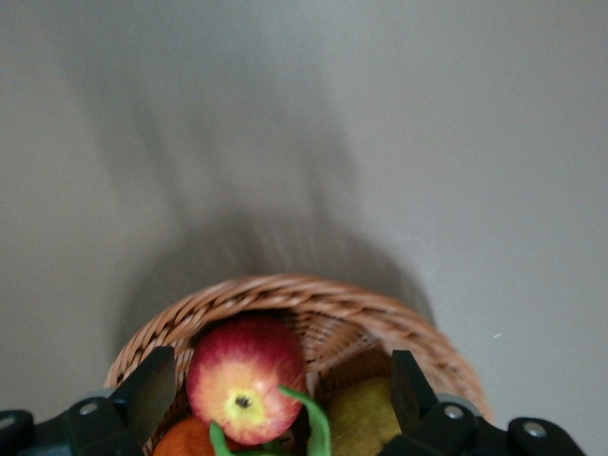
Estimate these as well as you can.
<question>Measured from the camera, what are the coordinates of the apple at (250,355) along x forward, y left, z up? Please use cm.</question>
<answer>(19.3, 3.0, -6.5)</answer>
